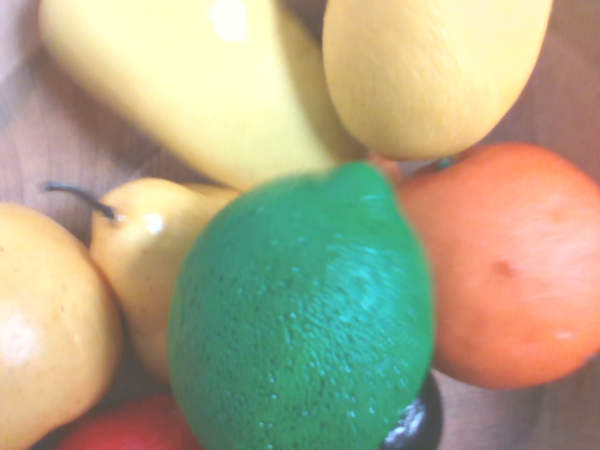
checking depth order, pixel [92, 115] or the small yellow pear at [148, 252] nearer the camera?
Answer: The small yellow pear at [148, 252].
checking depth order, pixel [418, 66] or the green lemon at [301, 317] nearer the camera?
Answer: The green lemon at [301, 317].
checking depth order, pixel [421, 41] or pixel [165, 9] nearer the camera?
Answer: Pixel [421, 41].
checking depth order, pixel [65, 206] or pixel [473, 279] nearer the camera?
Answer: Pixel [473, 279].
